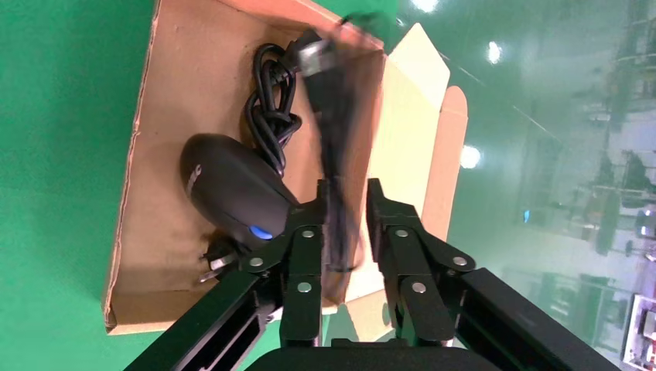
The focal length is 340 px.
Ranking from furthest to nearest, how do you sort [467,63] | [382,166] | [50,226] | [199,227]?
[467,63], [382,166], [199,227], [50,226]

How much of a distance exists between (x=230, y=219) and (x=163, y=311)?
0.076 meters

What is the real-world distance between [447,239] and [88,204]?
0.423 meters

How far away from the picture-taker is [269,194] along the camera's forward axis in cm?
23.2

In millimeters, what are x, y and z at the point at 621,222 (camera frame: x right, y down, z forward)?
(989, 112, 1133)

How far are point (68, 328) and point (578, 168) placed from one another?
976 millimetres

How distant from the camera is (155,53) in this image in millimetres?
231

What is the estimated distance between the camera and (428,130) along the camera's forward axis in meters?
0.430

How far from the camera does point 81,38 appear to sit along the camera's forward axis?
20.7cm

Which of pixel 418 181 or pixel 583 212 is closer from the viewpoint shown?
pixel 418 181

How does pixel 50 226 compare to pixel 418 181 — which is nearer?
pixel 50 226

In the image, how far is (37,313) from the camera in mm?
206

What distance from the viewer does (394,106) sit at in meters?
0.387

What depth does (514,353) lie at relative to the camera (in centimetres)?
8.0

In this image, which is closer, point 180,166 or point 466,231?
point 180,166

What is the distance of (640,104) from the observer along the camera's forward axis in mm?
1128

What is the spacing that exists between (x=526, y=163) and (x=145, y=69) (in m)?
0.630

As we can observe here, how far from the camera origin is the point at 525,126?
604 mm

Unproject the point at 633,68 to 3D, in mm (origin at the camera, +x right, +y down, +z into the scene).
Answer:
(925, -369, 1021)

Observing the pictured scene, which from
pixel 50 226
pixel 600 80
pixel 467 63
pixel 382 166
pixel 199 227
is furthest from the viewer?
pixel 600 80

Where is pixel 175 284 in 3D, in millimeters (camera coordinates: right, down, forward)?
(-118, 72, 256)

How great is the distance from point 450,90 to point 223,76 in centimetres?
31.3

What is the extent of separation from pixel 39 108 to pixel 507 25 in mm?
600
